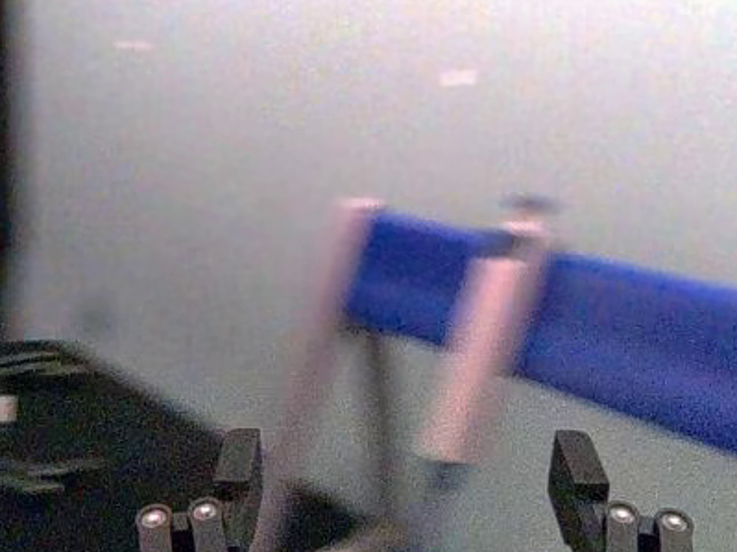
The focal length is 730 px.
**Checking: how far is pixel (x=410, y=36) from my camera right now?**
546 mm

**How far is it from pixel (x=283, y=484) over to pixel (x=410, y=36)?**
335 mm

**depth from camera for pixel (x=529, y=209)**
358 mm

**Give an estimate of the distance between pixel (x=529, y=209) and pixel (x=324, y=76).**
310 mm

